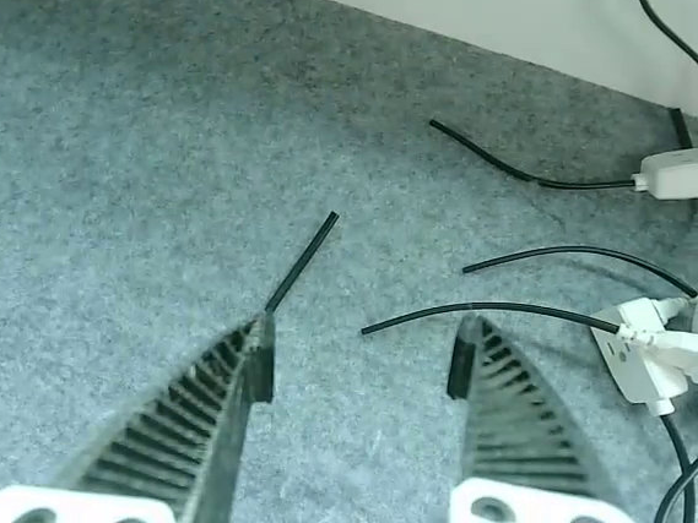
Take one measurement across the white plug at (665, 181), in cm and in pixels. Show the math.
Physical span ≈ 2.8 cm
Endpoints: (665, 152), (665, 199)
Span in the image = 199 - 152 = 47 px
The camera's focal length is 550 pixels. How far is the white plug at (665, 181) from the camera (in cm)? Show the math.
Depth = focal length * physical span / span in the image = 550 * 2.8 / 47 = 32.8 cm
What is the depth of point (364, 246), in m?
0.324
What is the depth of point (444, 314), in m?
0.309
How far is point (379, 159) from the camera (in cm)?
34.6
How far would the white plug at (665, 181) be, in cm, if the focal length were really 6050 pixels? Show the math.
Depth = focal length * physical span / span in the image = 6050 * 2.8 / 47 = 360.4 cm
